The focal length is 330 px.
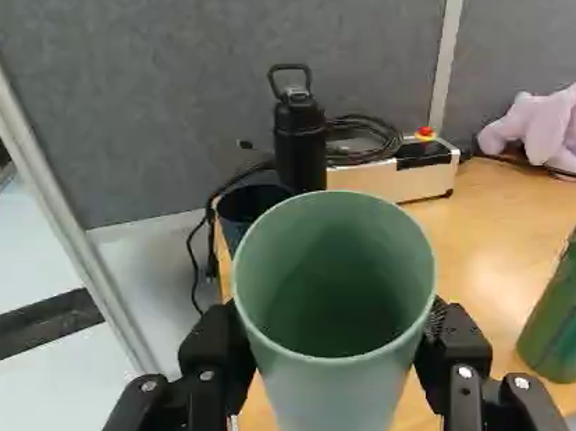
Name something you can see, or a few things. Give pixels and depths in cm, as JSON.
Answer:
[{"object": "black bottle", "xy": [299, 141], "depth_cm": 45.4}, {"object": "pale green cup", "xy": [337, 403], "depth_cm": 11.4}, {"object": "plush toy", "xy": [554, 125], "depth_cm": 64.2}, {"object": "wooden tabletop", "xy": [493, 231], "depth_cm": 56.5}]

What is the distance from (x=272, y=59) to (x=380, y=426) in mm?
676

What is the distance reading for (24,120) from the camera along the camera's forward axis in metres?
0.637

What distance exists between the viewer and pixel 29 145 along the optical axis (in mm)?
650

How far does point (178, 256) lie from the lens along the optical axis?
2.805 ft

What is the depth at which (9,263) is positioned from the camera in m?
1.821

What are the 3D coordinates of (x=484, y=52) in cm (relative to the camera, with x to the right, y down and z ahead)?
(47.5, -39.7, 75.6)

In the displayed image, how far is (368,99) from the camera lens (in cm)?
76.0

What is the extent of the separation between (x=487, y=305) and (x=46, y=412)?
133.0 centimetres

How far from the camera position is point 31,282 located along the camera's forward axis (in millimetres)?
1672

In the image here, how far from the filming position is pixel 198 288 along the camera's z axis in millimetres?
913

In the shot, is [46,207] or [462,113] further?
[462,113]

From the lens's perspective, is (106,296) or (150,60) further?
(106,296)

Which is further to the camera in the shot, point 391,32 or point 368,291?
point 391,32

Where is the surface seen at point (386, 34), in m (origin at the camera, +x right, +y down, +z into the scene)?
(0.208, -0.383, 0.694)

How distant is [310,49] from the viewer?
0.684 m

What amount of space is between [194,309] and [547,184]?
947 mm

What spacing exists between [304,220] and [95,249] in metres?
0.768
